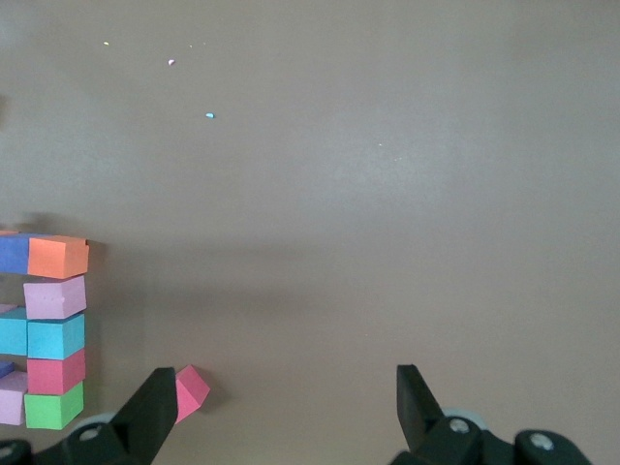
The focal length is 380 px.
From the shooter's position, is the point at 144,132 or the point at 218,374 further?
the point at 218,374

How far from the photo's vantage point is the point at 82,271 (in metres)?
0.643

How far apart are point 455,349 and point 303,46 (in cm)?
57.4

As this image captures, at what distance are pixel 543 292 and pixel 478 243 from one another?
0.143 m

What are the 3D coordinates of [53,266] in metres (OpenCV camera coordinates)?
(-0.411, 0.052, 0.591)

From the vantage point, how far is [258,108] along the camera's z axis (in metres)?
0.619

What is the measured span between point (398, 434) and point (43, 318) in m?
0.639

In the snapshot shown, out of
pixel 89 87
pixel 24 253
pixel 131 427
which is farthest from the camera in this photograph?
pixel 89 87

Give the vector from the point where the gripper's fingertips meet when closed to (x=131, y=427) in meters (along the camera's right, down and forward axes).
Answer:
(-0.044, -0.001, -0.050)

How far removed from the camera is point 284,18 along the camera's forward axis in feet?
1.979

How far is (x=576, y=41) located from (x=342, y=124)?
1.297ft

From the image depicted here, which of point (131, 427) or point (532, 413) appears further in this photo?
point (532, 413)

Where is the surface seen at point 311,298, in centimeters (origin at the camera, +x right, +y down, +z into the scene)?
(-0.2, 11.2, 65.0)

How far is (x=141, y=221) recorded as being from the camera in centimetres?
64.5

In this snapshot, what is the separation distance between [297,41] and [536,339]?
648mm

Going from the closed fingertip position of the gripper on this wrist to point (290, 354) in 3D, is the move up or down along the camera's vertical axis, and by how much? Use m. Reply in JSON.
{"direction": "down", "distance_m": 0.152}

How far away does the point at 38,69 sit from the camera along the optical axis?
0.623m

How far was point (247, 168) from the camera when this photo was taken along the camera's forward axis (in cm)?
63.0

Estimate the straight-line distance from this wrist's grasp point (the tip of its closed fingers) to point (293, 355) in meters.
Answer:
0.522

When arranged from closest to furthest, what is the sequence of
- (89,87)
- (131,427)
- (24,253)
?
1. (131,427)
2. (24,253)
3. (89,87)

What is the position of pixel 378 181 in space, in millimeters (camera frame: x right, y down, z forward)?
(110, -87, 626)

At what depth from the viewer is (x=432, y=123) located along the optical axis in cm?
61.4

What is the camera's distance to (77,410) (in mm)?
661

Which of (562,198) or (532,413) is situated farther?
(532,413)

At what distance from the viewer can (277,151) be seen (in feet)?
2.052

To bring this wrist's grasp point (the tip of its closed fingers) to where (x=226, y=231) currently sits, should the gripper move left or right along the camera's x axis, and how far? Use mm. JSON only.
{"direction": "left", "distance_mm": 137}

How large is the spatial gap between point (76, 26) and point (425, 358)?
816 mm
